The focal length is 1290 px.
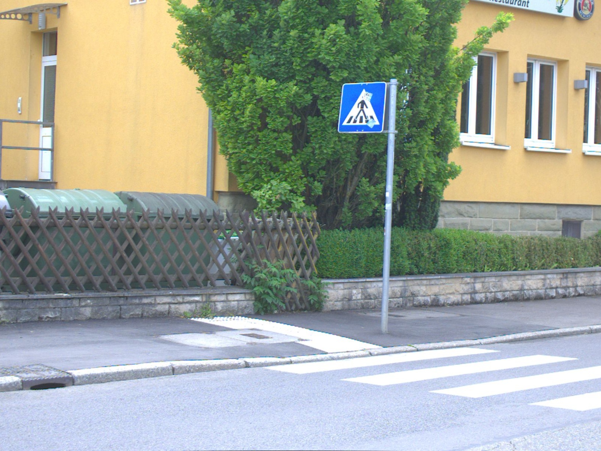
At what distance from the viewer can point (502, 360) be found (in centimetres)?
1384

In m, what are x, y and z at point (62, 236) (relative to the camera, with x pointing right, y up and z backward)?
(-2.62, -0.12, -14.16)

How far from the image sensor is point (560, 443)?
29.3 feet

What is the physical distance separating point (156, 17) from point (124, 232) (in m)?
6.35

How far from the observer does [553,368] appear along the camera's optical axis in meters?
13.3

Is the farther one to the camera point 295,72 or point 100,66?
point 100,66

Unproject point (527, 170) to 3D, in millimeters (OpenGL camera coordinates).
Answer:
(3855, 926, -21942)

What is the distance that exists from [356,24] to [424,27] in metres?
0.86

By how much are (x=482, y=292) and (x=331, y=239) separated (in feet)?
10.7

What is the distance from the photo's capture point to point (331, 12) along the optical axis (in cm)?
1608

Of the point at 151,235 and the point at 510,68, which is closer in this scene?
the point at 151,235

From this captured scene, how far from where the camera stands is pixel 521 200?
21906 mm

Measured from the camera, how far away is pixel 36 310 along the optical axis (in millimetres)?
13591

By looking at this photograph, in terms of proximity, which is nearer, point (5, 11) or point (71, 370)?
point (71, 370)

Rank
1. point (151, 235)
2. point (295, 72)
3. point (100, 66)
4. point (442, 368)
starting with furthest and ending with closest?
point (100, 66)
point (295, 72)
point (151, 235)
point (442, 368)

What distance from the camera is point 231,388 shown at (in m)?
11.3

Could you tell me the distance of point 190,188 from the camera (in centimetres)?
1916

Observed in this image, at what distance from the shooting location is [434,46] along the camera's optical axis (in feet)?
54.4

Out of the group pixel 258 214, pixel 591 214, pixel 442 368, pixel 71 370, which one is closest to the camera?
pixel 71 370

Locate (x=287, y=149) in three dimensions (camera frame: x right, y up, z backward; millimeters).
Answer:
(-168, 994, -16934)

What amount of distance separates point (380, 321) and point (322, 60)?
3.34 m

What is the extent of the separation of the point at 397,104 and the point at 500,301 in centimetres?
564

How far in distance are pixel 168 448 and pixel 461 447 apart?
1.97 m
